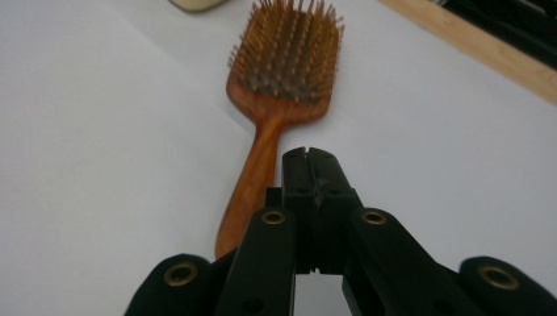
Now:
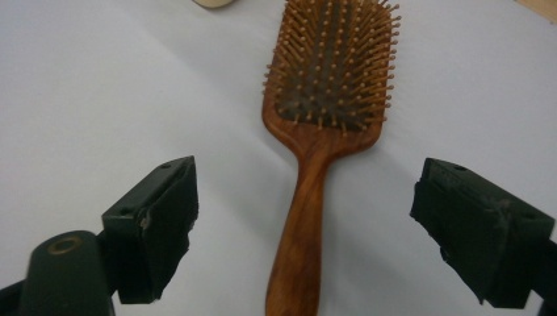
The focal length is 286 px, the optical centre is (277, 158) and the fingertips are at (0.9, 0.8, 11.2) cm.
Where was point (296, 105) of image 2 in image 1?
[255, 81]
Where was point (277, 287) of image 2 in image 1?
[229, 224]
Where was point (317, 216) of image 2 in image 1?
[270, 166]
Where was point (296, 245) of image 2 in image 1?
[249, 188]
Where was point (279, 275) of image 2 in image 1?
[231, 214]
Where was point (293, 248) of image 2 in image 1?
[246, 190]
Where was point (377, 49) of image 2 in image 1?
[323, 44]
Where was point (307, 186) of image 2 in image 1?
[262, 142]
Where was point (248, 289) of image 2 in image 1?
[202, 232]
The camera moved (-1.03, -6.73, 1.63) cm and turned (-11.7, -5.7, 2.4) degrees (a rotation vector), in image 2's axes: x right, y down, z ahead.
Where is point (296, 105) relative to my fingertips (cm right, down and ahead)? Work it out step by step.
Match in image 1: (255, 81)
Lens distortion: small
With the camera's turn undone = (255, 81) rotated by (11.7, 5.7, -2.4) degrees = (278, 15)
Disparity in y = 15 - 105 = -90 px
Pixels from centre = 15 - 158 = -143 px
Depth = (focal length * move down - pixels from centre * move ahead) / disparity = (286 * (-6.73) - (-143) * 1.63) / (-90) = (-1924.78 - (-233.09)) / (-90) = -1691.69 / (-90) = 18.8 cm
Right of the camera = (x - centre x) * depth / focal length = (296 - 277) * 18.8 / 286 = 1.2 cm
Down from the camera = (y - centre y) * depth / focal length = (105 - 158) * 18.8 / 286 = -3.5 cm
Offset = (right, down, depth) - fingertips = (1.2, -3.5, 18.8) - (0.9, 0.8, 11.2) = (0.3, -4.3, 7.6) cm
If I closed now, would that point be between the fingertips? no
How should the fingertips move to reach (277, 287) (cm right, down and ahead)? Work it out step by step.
Match in image 1: (229, 224)
Lens distortion: small
With the camera's turn undone = (229, 224) rotated by (11.7, 5.7, -2.4) degrees = (260, 165)
Disparity in y = 165 - 287 = -122 px
Pixels from centre = 165 - 158 = 7 px
Depth = (focal length * move down - pixels from centre * move ahead) / disparity = (286 * (-6.73) - 7 * 1.63) / (-122) = (-1924.78 - 11.41) / (-122) = -1936.19 / (-122) = 15.9 cm
Right of the camera = (x - centre x) * depth / focal length = (277 - 277) * 15.9 / 286 = 0.0 cm
Down from the camera = (y - centre y) * depth / focal length = (287 - 158) * 15.9 / 286 = 7.2 cm
Offset = (right, down, depth) - fingertips = (0.0, 7.2, 15.9) - (0.9, 0.8, 11.2) = (-0.9, 6.4, 4.7) cm
If I closed now, would that point be between the fingertips? no
